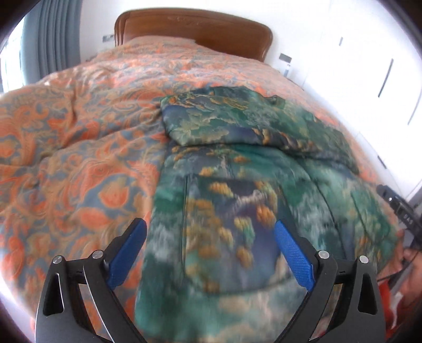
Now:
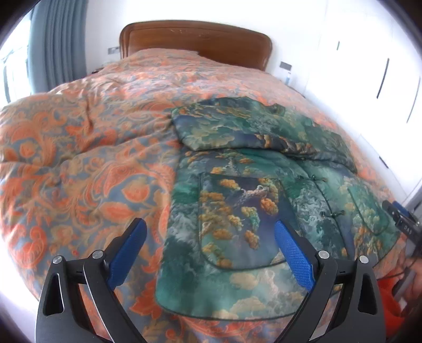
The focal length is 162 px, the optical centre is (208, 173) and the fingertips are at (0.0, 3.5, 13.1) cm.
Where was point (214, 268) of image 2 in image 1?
[199, 292]
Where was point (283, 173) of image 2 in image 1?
[282, 175]
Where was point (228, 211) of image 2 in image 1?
[218, 223]
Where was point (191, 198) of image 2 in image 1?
[174, 206]
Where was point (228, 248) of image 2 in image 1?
[216, 269]
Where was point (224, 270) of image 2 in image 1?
[211, 294]
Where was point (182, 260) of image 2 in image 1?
[162, 282]
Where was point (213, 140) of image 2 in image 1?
[204, 134]
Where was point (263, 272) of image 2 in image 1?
[256, 295]
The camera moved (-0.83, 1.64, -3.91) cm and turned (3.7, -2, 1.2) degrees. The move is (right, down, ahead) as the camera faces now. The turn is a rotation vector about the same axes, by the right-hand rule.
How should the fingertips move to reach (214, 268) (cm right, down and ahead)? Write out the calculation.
Same point in image 1: (199, 292)
Lens distortion: too large to triangulate
Depth by eye ≈ 15.4 cm
Right of the camera ≈ 0.7 cm
Down from the camera ≈ 10.3 cm
From the fingertips = (right, down, depth) - fingertips = (0.7, 10.3, 15.4) - (0.0, 3.5, 13.1) = (0.7, 6.8, 2.3) cm
Between the fingers? no
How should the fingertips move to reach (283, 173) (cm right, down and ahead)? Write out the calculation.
Same point in image 1: (282, 175)
Lens distortion: small
Corrected for the turn = (282, 175) rotated by (-3.7, 2, -1.2) degrees = (289, 184)
Shift in y = 184 - 173 = 11 px
Pixels from centre = 184 - 173 = 11 px
Depth = (focal length * move down - pixels from centre * move ahead) / shift = (162 * 1.64 - 11 * (-3.91)) / 11 = (265.68 - (-43.01)) / 11 = 308.69 / 11 = 28.1 cm
Right of the camera ≈ 14.0 cm
Down from the camera ≈ -0.1 cm
From the fingertips = (right, down, depth) - fingertips = (14.0, -0.1, 28.1) - (0.0, 3.5, 13.1) = (14.0, -3.6, 15.0) cm
Between the fingers? no
